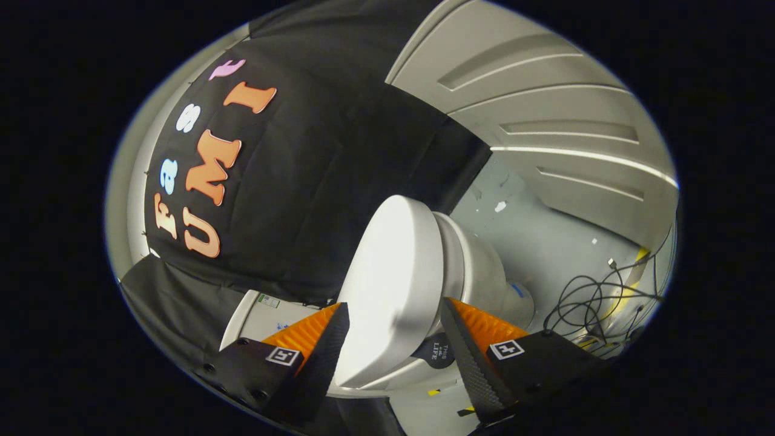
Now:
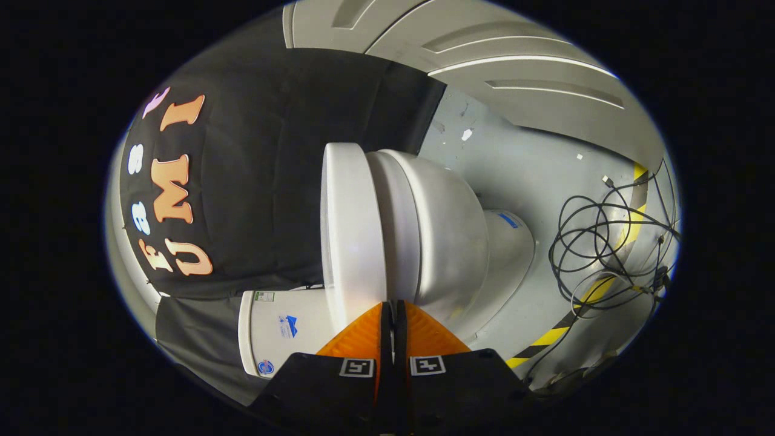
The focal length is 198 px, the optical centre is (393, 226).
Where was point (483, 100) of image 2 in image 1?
[525, 178]
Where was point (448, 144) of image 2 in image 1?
[480, 212]
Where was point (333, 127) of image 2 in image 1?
[382, 168]
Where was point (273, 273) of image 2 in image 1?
[275, 281]
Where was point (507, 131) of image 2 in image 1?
[537, 209]
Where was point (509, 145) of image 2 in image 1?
[535, 223]
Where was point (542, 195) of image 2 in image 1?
[552, 272]
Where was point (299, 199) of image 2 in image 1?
[328, 224]
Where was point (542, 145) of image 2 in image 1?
[563, 227]
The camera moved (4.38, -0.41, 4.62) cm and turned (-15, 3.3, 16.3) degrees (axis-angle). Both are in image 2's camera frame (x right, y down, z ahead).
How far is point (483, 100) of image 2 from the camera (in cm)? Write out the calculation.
Match in image 1: (525, 178)
Lens distortion: too large to triangulate
Depth ≈ 24.2 cm
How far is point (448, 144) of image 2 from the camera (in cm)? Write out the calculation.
Match in image 1: (480, 212)
Lens distortion: too large to triangulate
Depth ≈ 54.2 cm
